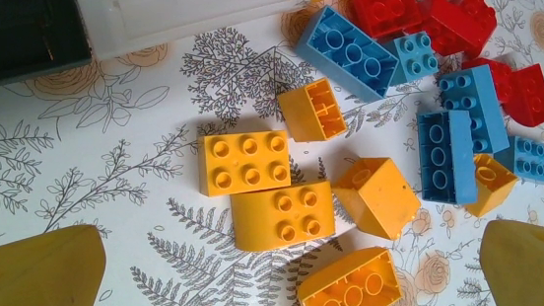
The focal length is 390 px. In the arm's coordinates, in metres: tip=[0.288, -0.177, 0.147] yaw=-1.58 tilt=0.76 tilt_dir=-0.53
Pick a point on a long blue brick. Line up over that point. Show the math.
Long blue brick: at (467, 89)
Spot straight below the gripper: (190, 203)
Offset right in the picture ≈ 0.193 m
Offset up in the picture ≈ 0.075 m
Picture right, in the arm's axes = (cos(yaw), sin(yaw)) = (cos(-1.58), sin(-1.58)) = (-0.009, -1.000)
Picture up, in the arm's axes = (-sin(yaw), cos(yaw)) = (1.000, -0.009)
Move = offset right × picture right + offset up × picture up = 0.193 × (-0.009, -1.000) + 0.075 × (1.000, -0.009) = (0.073, -0.194) m
Target = tip + move = (0.288, -0.177) + (0.073, -0.194) = (0.361, -0.371) m
Length of the move = √(0.073² + (-0.194)²) = 0.207 m
Lined up already (within 0.02 m)? 0.207 ≥ 0.02, so no
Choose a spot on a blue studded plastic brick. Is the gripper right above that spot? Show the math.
Blue studded plastic brick: at (332, 43)
Spot straight below the gripper: (190, 203)
Offset right in the picture ≈ 0.083 m
Offset up in the picture ≈ 0.098 m
Picture right, in the arm's axes = (cos(yaw), sin(yaw)) = (cos(-1.58), sin(-1.58)) = (-0.009, -1.000)
Picture up, in the arm's axes = (-sin(yaw), cos(yaw)) = (1.000, -0.009)
Move = offset right × picture right + offset up × picture up = 0.083 × (-0.009, -1.000) + 0.098 × (1.000, -0.009) = (0.097, -0.084) m
Target = tip + move = (0.288, -0.177) + (0.097, -0.084) = (0.385, -0.261) m
Length of the move = √(0.097² + (-0.084)²) = 0.128 m
Lined up (within 0.02 m)? 0.128 ≥ 0.02, so no
